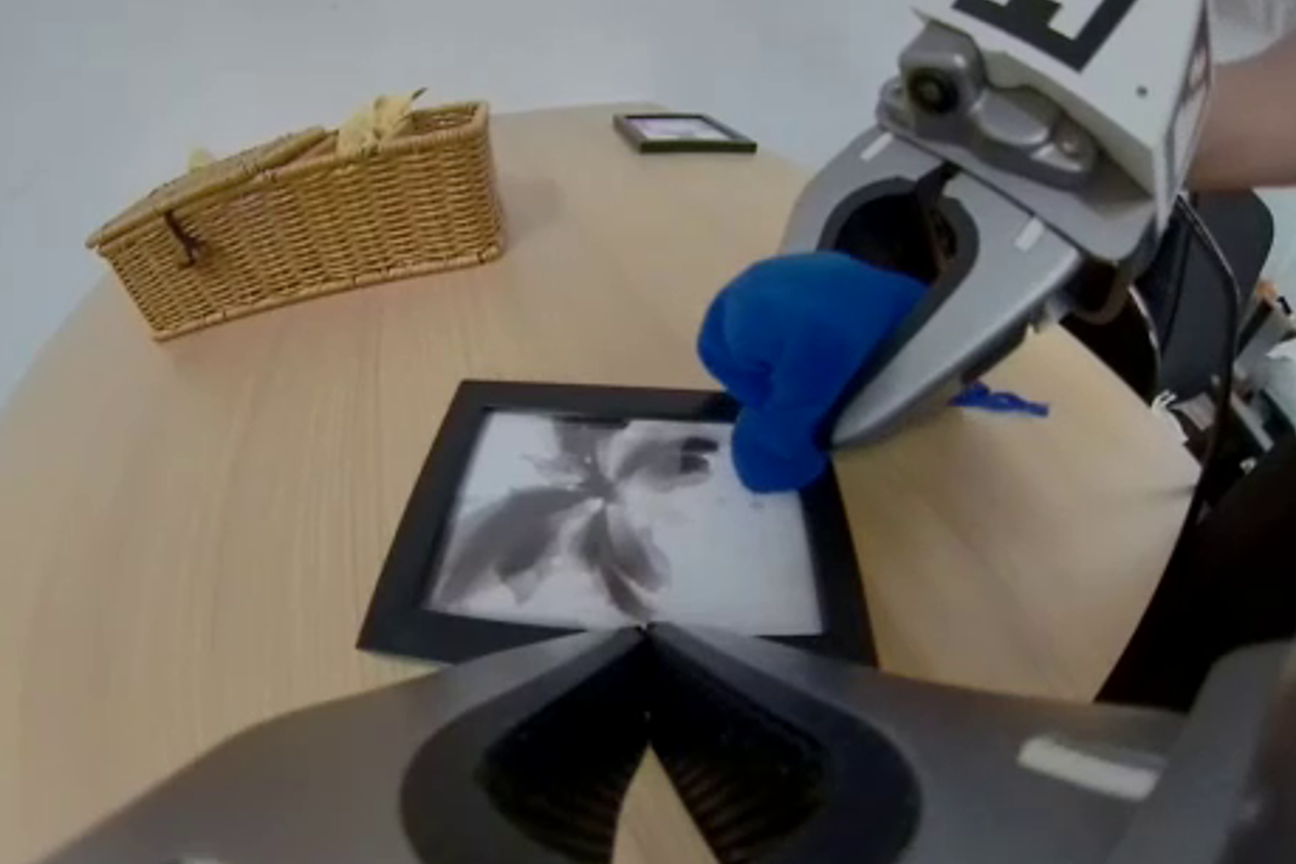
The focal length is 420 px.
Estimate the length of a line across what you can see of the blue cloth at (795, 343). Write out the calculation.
Real size ≈ 7.6 cm
Edges: (731, 452), (847, 255)
Apparent size = sqrt((847 - 731)^2 + (452 - 255)^2) = 229 px
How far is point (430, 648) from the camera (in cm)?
11.4
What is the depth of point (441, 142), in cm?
20.9
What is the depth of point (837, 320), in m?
0.115
